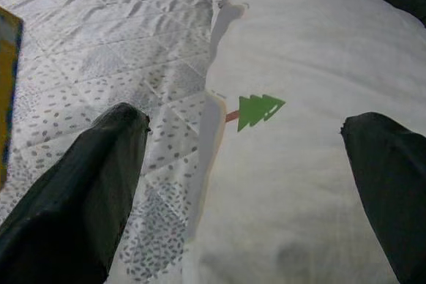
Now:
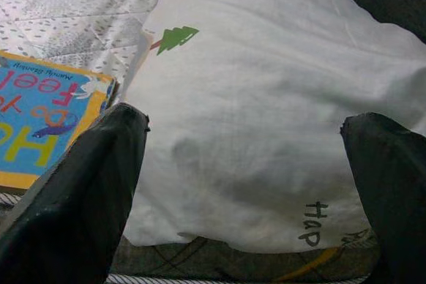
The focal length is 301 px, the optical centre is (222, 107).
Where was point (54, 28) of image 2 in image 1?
[111, 86]
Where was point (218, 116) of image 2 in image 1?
[330, 215]
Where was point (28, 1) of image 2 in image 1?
[84, 60]
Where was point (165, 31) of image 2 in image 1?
[241, 98]
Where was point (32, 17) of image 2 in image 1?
[89, 77]
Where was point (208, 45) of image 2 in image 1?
[299, 122]
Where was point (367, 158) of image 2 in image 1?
on the gripper
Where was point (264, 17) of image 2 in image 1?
[360, 83]
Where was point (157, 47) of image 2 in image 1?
[236, 120]
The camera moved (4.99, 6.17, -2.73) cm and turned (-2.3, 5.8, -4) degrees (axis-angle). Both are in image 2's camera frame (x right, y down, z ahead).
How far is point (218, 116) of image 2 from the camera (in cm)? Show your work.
Match in image 1: (330, 215)
Lens distortion: small
Corrected for the turn = (330, 215) rotated by (2.3, -5.8, 4) degrees = (289, 205)
Disparity in y = 205 - 116 = 89 px
Pixels from centre = 205 - 107 = 98 px
Depth = (focal length × move down - pixels from centre × move ahead) / disparity = (301 × 6.17 - 98 × (-2.73)) / 89 = (1857.17 - (-267.54)) / 89 = 2124.71 / 89 = 23.9 cm
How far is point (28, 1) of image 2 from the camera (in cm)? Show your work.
Match in image 1: (84, 60)
Lens distortion: small
Corrected for the turn = (84, 60) rotated by (2.3, -5.8, 4) degrees = (48, 33)
Disparity in y = 33 - 1 = 32 px
Pixels from centre = 33 - 107 = -74 px
Depth = (focal length × move down - pixels from centre × move ahead) / disparity = (301 × 6.17 - (-74) × (-2.73)) / 32 = (1857.17 - 202.02) / 32 = 1655.15 / 32 = 51.7 cm
